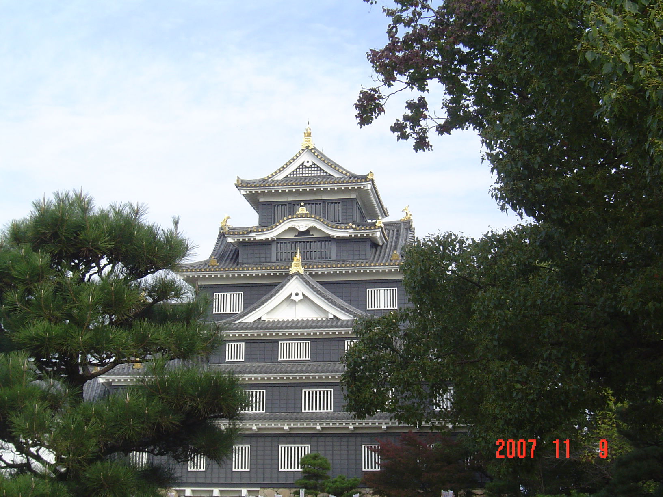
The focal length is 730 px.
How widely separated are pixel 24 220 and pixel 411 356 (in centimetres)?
757

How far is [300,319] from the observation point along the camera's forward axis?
29.3 metres

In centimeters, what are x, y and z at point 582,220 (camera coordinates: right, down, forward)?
(358, -40, 1034)

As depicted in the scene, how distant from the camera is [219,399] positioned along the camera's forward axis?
1126 centimetres

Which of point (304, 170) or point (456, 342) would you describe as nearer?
point (456, 342)

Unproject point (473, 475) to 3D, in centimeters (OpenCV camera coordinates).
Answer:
(433, 693, 2219)

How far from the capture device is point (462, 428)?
1003 inches

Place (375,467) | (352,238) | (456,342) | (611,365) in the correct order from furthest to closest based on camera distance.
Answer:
1. (352,238)
2. (375,467)
3. (456,342)
4. (611,365)

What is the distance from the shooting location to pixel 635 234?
10281 millimetres

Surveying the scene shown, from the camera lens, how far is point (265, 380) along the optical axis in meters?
28.2

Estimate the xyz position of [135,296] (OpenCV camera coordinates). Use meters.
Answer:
(-3.11, 0.76, 11.53)

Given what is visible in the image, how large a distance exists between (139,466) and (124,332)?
227 centimetres

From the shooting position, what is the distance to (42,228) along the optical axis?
11656 millimetres

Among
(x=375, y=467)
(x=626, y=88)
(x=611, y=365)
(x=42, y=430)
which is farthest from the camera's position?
(x=375, y=467)

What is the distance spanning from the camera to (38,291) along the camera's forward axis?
36.0 ft

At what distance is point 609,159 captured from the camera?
10688 mm

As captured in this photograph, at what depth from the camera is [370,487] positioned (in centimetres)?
2278

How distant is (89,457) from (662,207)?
28.8ft

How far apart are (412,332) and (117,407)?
6415mm

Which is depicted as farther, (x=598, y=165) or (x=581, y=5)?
(x=598, y=165)

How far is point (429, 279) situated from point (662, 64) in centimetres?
696

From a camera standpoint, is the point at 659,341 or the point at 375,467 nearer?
the point at 659,341

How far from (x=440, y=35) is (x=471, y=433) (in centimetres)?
714
